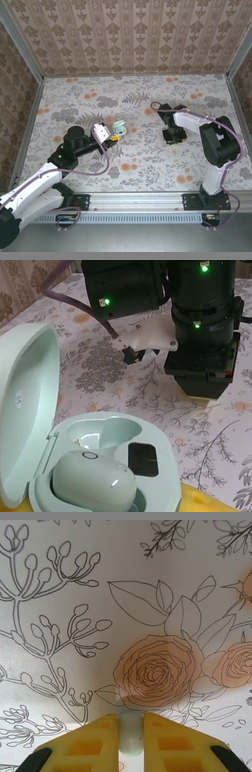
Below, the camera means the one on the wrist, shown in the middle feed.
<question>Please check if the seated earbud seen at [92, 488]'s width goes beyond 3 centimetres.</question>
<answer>Nope.</answer>
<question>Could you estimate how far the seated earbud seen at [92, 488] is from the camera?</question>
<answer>Approx. 7 centimetres.</answer>
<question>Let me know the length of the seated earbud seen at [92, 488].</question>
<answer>Approx. 2 centimetres.</answer>
